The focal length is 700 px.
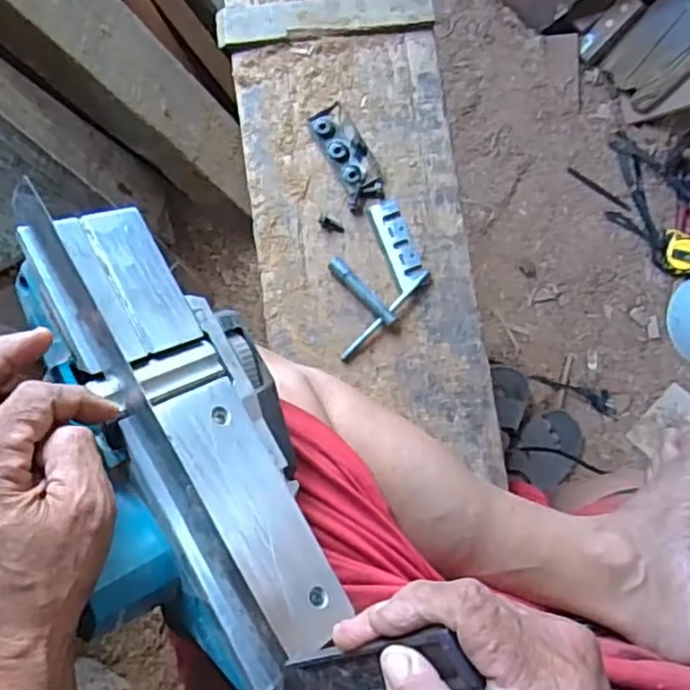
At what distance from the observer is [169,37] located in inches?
36.20

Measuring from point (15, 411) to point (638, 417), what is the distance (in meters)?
1.133

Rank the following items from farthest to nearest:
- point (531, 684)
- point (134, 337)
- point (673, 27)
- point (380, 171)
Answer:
point (673, 27)
point (380, 171)
point (134, 337)
point (531, 684)

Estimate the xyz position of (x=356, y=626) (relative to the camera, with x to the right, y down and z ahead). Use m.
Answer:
(0.005, 0.119, 0.295)

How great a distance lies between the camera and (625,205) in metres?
1.259

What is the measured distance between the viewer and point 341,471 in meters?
0.479

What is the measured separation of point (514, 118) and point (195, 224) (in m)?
0.586

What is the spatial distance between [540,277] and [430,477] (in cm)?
83.9

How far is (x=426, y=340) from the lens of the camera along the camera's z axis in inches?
23.90

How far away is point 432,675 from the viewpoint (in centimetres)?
26.7

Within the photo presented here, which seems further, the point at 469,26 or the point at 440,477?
the point at 469,26

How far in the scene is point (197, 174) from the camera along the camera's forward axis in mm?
976

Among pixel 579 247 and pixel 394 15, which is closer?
pixel 394 15

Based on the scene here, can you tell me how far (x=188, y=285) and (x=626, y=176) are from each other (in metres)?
0.798

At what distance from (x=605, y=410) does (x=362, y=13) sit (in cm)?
85.3

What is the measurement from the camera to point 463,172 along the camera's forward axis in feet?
4.091

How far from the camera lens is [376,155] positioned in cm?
62.3

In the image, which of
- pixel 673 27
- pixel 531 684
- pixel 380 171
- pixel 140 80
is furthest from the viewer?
pixel 673 27

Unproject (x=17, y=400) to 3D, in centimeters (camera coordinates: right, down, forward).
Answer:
(-14.9, 2.5, 31.1)

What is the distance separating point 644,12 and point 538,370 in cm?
62.4

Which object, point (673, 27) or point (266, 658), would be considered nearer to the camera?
point (266, 658)

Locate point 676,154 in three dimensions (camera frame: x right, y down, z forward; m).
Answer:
(0.585, -0.337, 1.256)

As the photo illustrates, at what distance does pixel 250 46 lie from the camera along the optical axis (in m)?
0.637
